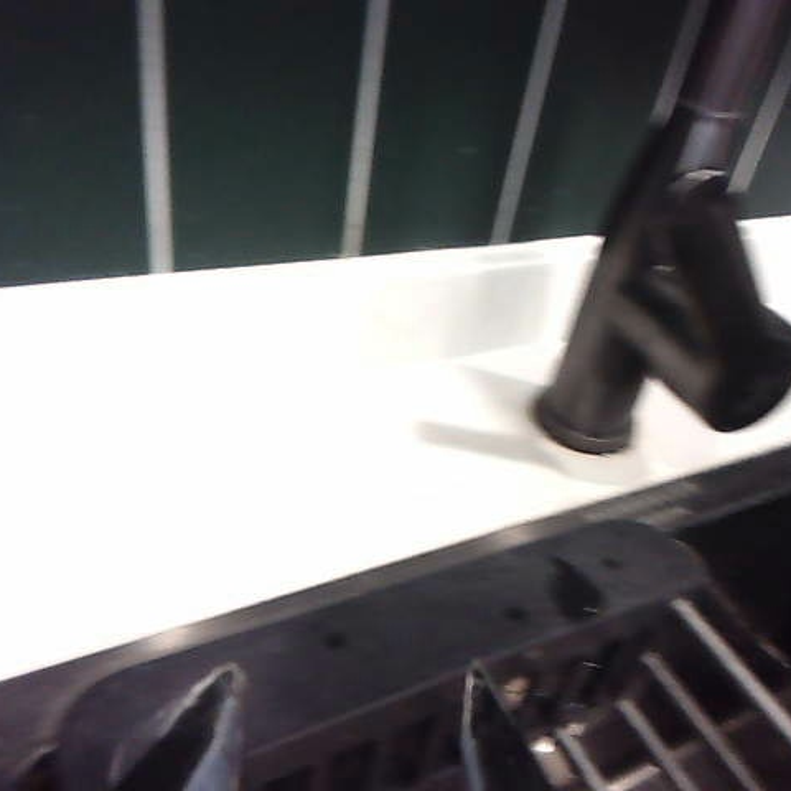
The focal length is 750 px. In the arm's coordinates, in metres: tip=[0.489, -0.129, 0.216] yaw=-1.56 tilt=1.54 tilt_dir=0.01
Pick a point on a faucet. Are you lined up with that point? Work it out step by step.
Faucet: pixel (732, 358)
Spot straight below the gripper: below the image
Gap right in the image ≈ 0.105 m
Gap up in the image ≈ 0.146 m
Image right, in the arm's axes = (cos(yaw), sin(yaw)) = (cos(-1.56), sin(-1.56)) = (0.011, -1.000)
Image up, in the arm's axes = (-sin(yaw), cos(yaw)) = (1.000, 0.011)
Move = gap right · image right + gap up · image up = 0.105 · (0.011, -1.000) + 0.146 · (1.000, 0.011) = (0.147, -0.103) m
Goal = tip + move = (0.489, -0.129) + (0.147, -0.103) = (0.636, -0.232) m
Length of the move = √(0.147² + (-0.103)²) = 0.179 m
Lined up (within 0.02 m)? 0.179 ≥ 0.02, so no
